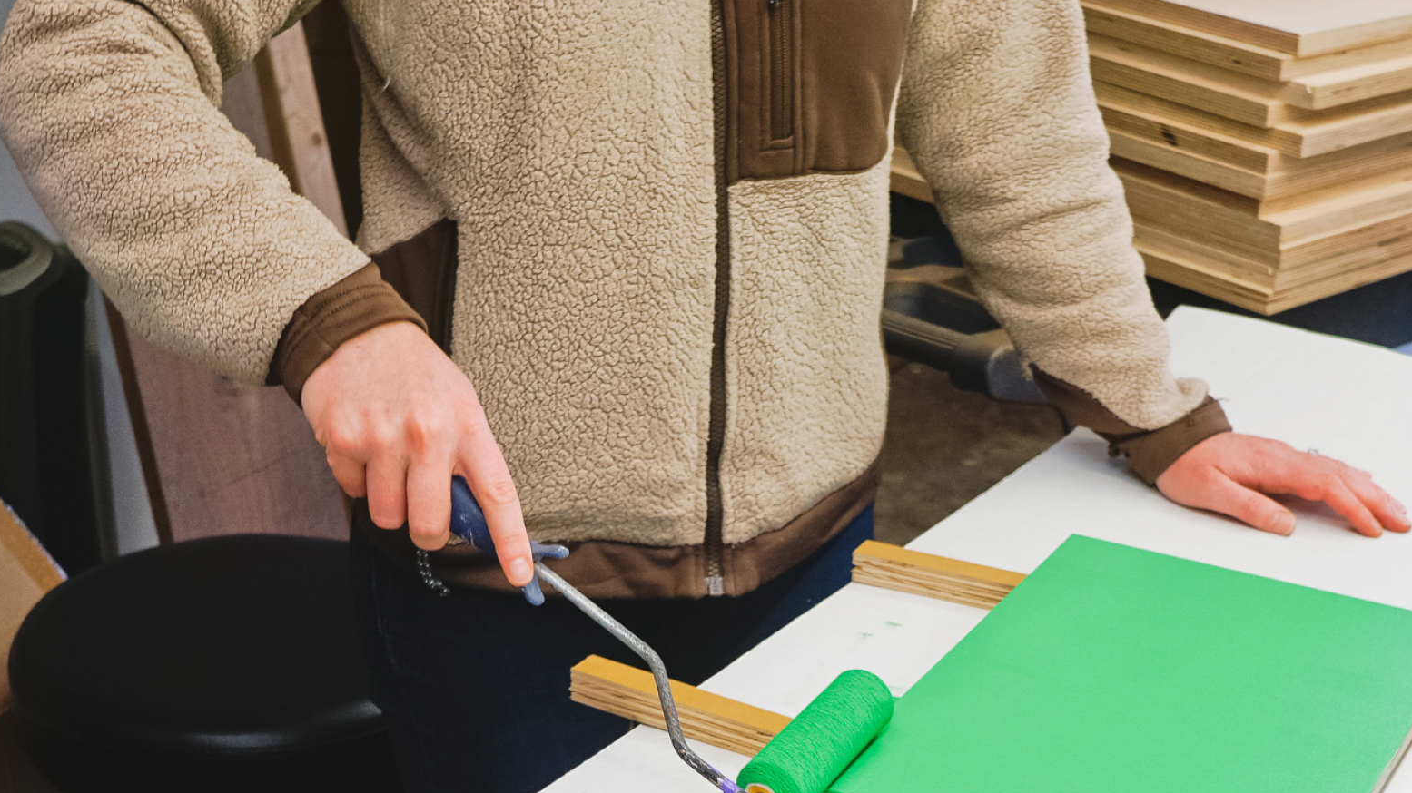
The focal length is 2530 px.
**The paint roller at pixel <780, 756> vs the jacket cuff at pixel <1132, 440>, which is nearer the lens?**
the paint roller

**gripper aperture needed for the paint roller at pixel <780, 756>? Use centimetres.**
9.4 centimetres

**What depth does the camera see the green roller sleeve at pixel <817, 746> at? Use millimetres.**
1275 millimetres

